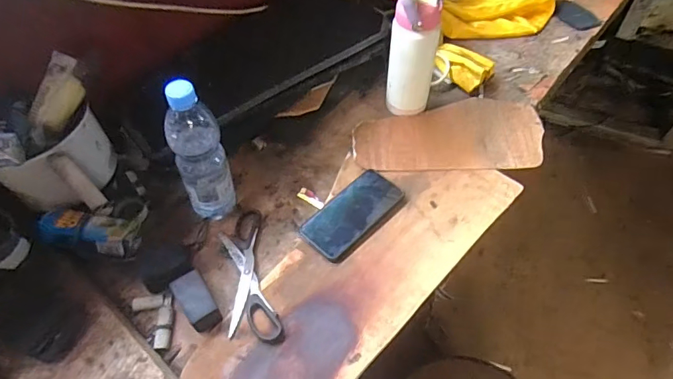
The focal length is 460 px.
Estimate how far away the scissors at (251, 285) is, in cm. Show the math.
Edge pixels: (250, 210), (262, 342)
Real span parallel to the image plane ≈ 18.7 cm
Apparent span = √((262 − 250)² + (342 − 210)²) = 133 px
Depth = focal length × real span ÷ apparent span = 460 × 18.7 ÷ 133 = 64.7 cm
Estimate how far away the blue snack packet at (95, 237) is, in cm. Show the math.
Edge pixels: (37, 223), (140, 242)
Real span parallel to the image plane ≈ 15.2 cm
Apparent span = √((140 − 37)² + (242 − 223)²) = 105 px
Depth = focal length × real span ÷ apparent span = 460 × 15.2 ÷ 105 = 66.6 cm
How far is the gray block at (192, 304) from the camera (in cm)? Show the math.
Edge pixels: (181, 276), (212, 328)
Real span parallel to the image plane ≈ 8.1 cm
Apparent span = √((212 − 181)² + (328 − 276)²) = 61 px
Depth = focal length × real span ÷ apparent span = 460 × 8.1 ÷ 61 = 61.1 cm
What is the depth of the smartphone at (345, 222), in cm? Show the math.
Edge pixels: (315, 249), (390, 181)
Real span parallel to the image plane ≈ 15.6 cm
Apparent span = √((390 − 315)² + (249 − 181)²) = 101 px
Depth = focal length × real span ÷ apparent span = 460 × 15.6 ÷ 101 = 71.0 cm
